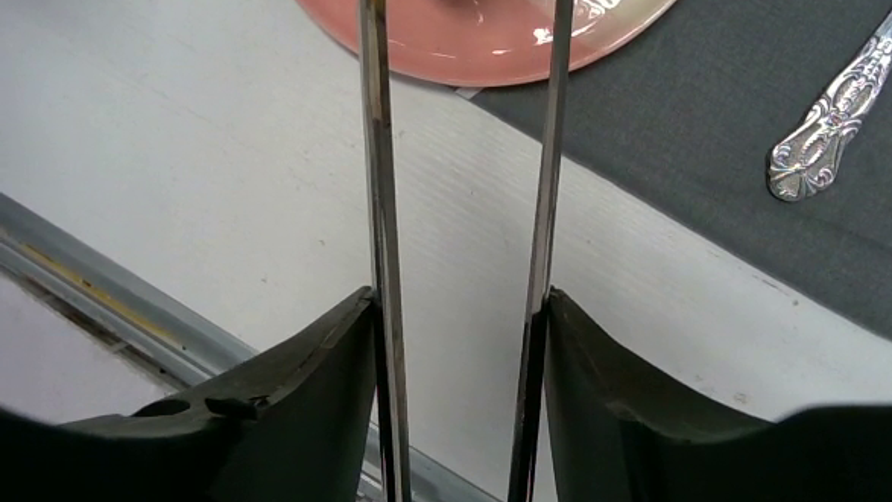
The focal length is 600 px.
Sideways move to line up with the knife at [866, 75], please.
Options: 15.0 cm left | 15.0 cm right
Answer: 15.0 cm right
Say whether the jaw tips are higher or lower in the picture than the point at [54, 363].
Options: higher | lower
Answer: higher
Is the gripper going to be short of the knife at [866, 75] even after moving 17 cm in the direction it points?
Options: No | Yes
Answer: No
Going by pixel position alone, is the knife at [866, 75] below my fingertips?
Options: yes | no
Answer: no
